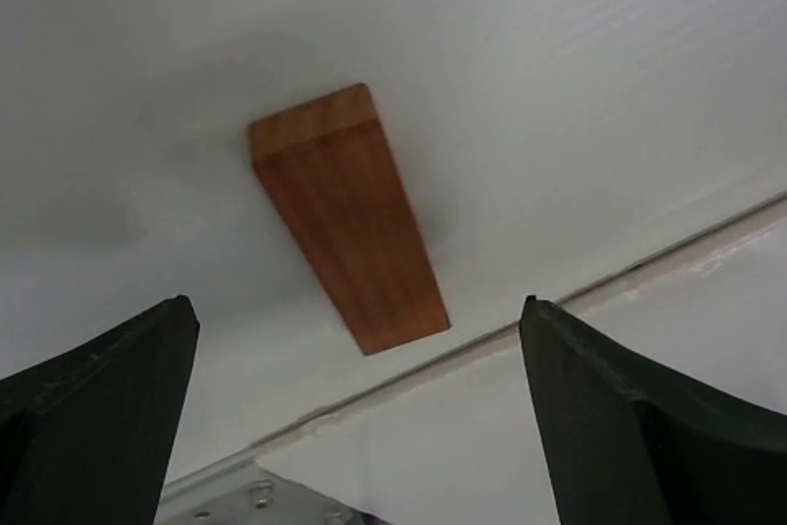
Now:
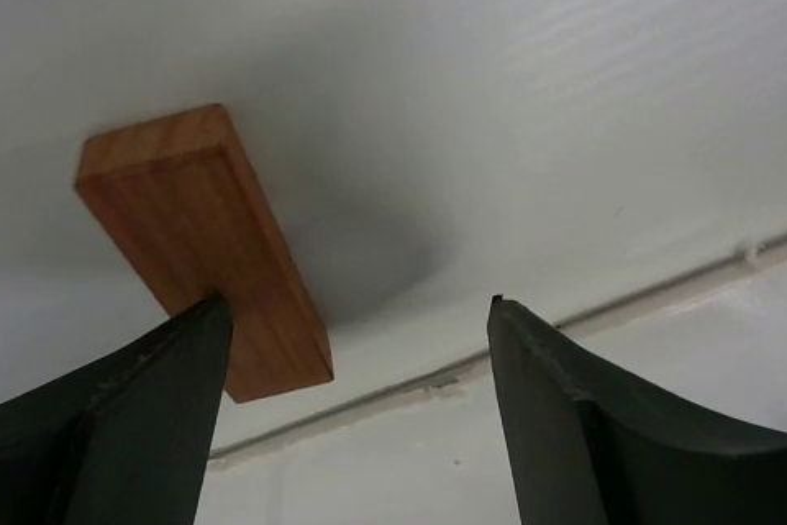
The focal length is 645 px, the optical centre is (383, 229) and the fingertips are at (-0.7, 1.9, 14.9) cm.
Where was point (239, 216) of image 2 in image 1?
[387, 182]
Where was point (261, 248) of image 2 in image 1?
[403, 212]
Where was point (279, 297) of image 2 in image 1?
[411, 255]
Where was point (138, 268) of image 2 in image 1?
[297, 236]
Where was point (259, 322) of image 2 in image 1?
[392, 279]
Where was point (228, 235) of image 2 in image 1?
[376, 201]
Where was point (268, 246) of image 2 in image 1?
[408, 209]
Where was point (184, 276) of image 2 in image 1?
[337, 242]
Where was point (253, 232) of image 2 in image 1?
[397, 196]
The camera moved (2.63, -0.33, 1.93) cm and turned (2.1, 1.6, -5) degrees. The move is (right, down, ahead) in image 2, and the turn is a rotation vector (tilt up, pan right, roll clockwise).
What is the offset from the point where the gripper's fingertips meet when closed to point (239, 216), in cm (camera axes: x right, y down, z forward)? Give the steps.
Same point in image 1: (387, 182)
Lens distortion: small
Corrected for the turn = (387, 182) rotated by (-2.1, -1.6, 5) degrees = (372, 205)
Disparity in x = 372 - 239 = 133 px
Pixels from centre = 372 - 383 = -11 px
Depth = (focal length * move right - pixels from centre * move ahead) / disparity = (645 * 2.63 - (-11) * 1.93) / 133 = (1696.35 - (-21.23)) / 133 = 1717.58 / 133 = 12.9 cm
Right of the camera = (x - centre x) * depth / focal length = (239 - 383) * 12.9 / 645 = -2.9 cm
Down from the camera = (y - centre y) * depth / focal length = (216 - 229) * 12.9 / 645 = -0.3 cm
Offset = (right, down, depth) - fingertips = (-2.9, -0.3, 12.9) - (-0.7, 1.9, 14.9) = (-2.2, -2.2, -2.0) cm
Is that point where the fingertips would close? no
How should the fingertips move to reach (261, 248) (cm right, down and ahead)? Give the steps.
Same point in image 1: (403, 212)
Lens distortion: small
Corrected for the turn = (403, 212) rotated by (-2.1, -1.6, 5) degrees = (385, 237)
Disparity in x = 385 - 261 = 124 px
Pixels from centre = 385 - 383 = 2 px
Depth = (focal length * move right - pixels from centre * move ahead) / disparity = (645 * 2.63 - 2 * 1.93) / 124 = (1696.35 - 3.86) / 124 = 1692.49 / 124 = 13.6 cm
Right of the camera = (x - centre x) * depth / focal length = (261 - 383) * 13.6 / 645 = -2.6 cm
Down from the camera = (y - centre y) * depth / focal length = (248 - 229) * 13.6 / 645 = 0.4 cm
Offset = (right, down, depth) - fingertips = (-2.6, 0.4, 13.6) - (-0.7, 1.9, 14.9) = (-1.9, -1.5, -1.3) cm
Is that point where the fingertips would close? no
